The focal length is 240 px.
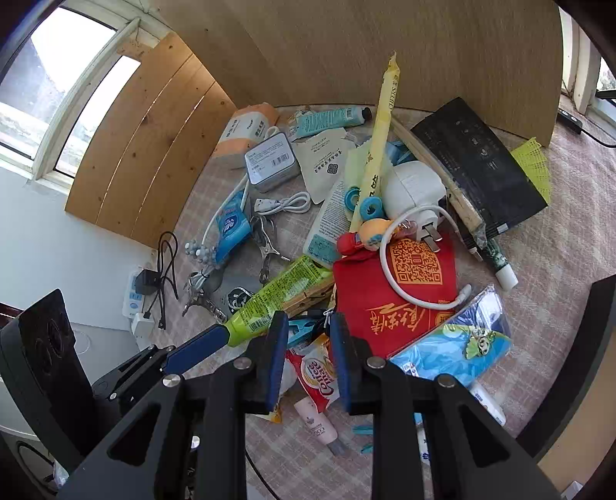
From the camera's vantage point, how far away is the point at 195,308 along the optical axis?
1.133ft

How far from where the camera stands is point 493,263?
15.1 centimetres

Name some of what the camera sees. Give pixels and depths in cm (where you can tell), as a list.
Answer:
- pouch [384, 299]: 14.4 cm
- white cable [384, 261]

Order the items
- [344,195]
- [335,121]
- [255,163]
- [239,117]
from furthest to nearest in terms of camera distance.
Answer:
[239,117], [255,163], [335,121], [344,195]

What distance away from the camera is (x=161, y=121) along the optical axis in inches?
13.99

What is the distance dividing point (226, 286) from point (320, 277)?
0.148 metres

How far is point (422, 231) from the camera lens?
0.161 m

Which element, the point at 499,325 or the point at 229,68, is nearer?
the point at 499,325

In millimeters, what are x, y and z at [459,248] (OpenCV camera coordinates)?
(132, -7, 177)

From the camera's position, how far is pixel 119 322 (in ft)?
1.469

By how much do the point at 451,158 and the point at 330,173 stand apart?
0.130 meters

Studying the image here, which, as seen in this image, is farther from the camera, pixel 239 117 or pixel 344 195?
pixel 239 117

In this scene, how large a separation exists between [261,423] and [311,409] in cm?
8.7

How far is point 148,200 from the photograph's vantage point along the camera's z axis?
15.59 inches

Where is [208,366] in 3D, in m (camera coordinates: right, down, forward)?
(-0.148, 0.162, 0.301)

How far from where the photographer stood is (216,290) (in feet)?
1.025

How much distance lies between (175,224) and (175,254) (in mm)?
79

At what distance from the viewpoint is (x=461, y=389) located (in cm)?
6.2
